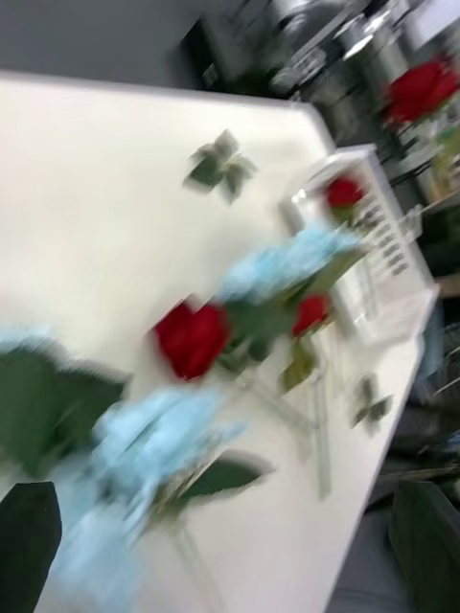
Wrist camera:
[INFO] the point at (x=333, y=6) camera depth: 173 centimeters
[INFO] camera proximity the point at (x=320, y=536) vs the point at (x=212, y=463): the point at (x=212, y=463)
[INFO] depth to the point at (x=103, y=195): 43 centimeters
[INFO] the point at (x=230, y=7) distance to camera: 278 centimeters
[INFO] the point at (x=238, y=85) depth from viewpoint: 201 centimeters
